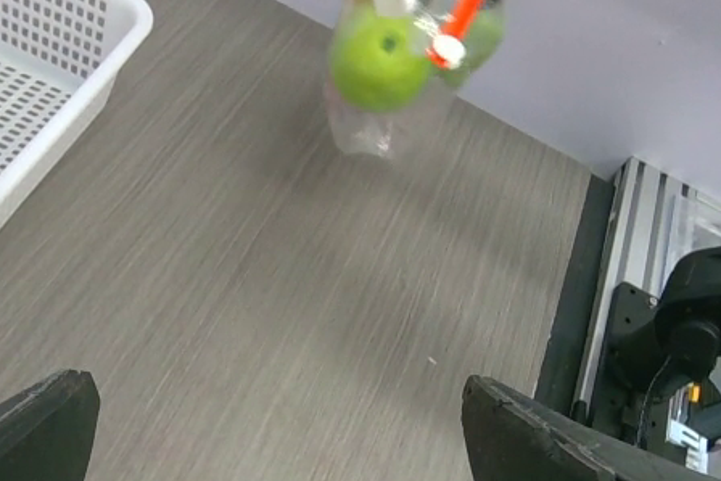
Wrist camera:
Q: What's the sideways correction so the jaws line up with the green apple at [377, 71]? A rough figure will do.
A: Right: 7 centimeters.
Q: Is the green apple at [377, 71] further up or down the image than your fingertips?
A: Up.
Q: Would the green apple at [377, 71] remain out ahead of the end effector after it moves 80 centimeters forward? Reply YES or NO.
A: NO.
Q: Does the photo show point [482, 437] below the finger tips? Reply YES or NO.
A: YES.
